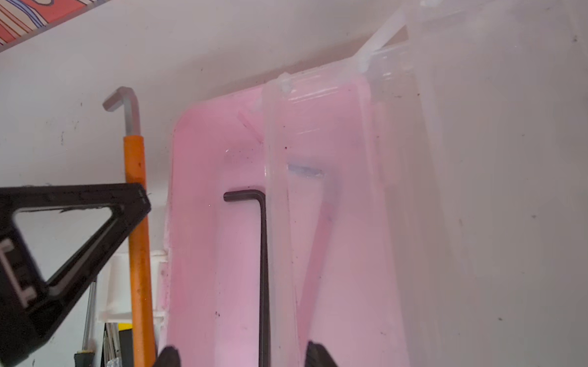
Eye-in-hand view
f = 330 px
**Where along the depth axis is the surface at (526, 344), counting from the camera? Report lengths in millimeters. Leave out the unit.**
229

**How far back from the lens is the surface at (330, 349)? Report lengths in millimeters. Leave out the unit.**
252

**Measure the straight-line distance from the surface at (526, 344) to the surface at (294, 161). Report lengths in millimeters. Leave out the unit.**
189

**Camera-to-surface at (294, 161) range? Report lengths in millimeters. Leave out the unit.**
299

